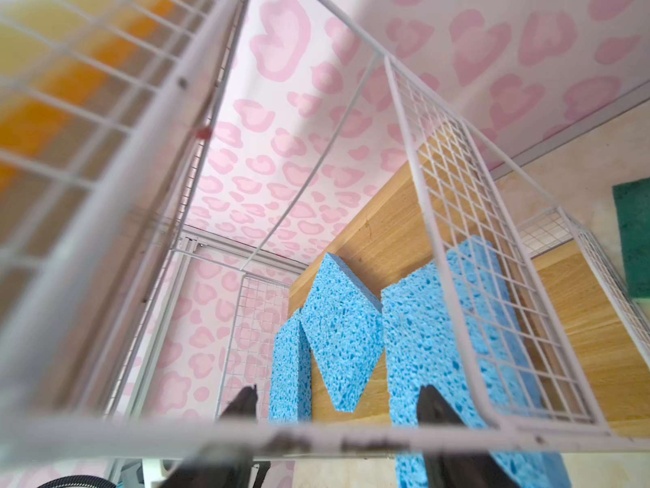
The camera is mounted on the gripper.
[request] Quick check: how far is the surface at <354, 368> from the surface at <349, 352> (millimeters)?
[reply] 13 millimeters
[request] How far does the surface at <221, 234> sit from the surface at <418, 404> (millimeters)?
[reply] 810 millimeters
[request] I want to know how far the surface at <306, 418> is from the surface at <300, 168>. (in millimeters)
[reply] 402 millimeters
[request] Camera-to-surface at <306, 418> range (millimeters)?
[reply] 255 millimeters
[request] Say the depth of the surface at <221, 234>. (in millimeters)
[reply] 822 millimeters
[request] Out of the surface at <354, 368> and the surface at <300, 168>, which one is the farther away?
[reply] The surface at <300, 168>
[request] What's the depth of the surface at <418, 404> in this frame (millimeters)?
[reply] 89 millimeters
